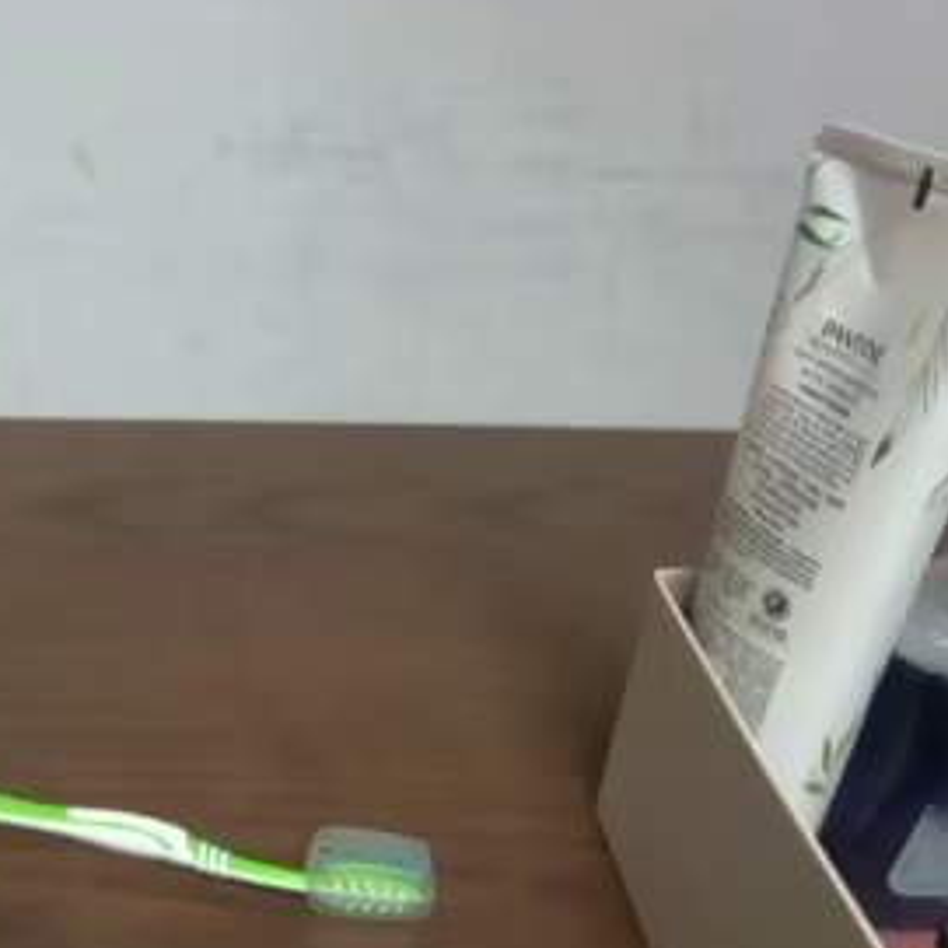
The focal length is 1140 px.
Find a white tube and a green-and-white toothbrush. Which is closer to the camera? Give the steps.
White tube: pixel (932, 232), depth ≈ 23.6 cm
Green-and-white toothbrush: pixel (365, 879), depth ≈ 31.9 cm
Depths: 23.6 < 31.9
Answer: white tube
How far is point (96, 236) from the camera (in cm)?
55.4
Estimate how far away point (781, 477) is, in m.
0.27
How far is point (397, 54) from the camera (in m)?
0.53
